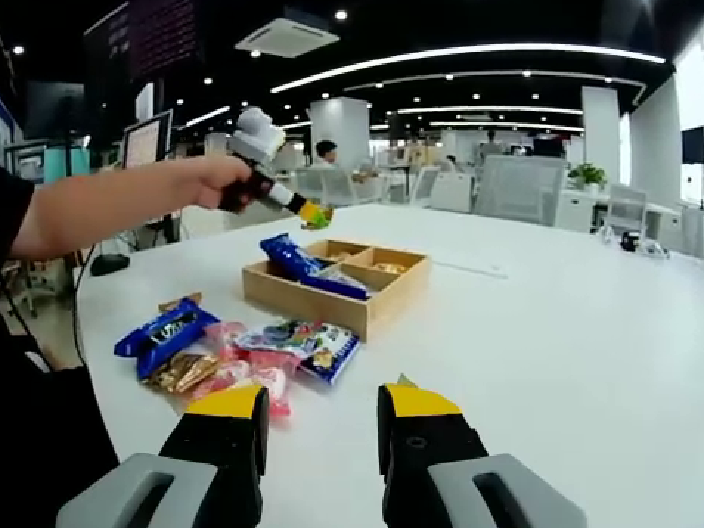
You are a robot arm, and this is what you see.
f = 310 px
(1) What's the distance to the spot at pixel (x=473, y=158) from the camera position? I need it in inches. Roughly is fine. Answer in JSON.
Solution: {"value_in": 203}
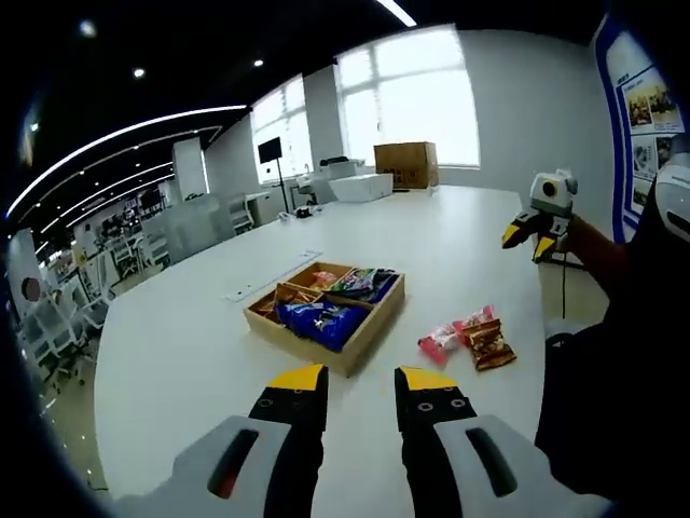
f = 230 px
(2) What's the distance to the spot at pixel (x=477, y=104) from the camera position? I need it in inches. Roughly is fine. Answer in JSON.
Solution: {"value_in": 63}
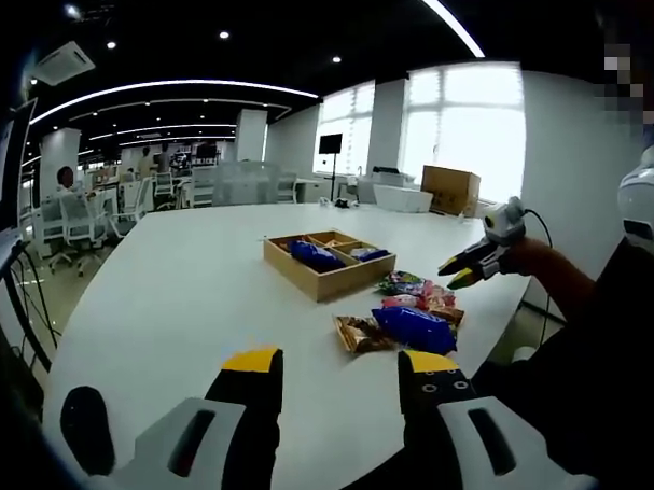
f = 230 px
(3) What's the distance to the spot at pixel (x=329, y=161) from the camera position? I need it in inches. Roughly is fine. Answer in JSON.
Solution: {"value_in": 165}
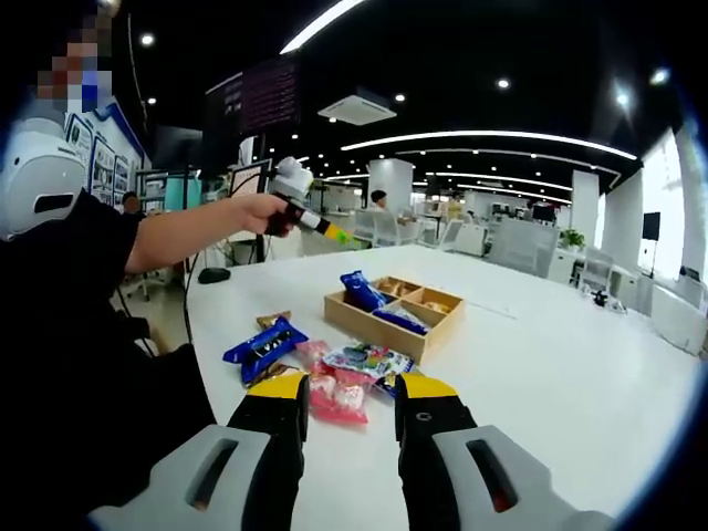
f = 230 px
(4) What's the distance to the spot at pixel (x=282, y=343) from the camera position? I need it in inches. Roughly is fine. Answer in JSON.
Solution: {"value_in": 12}
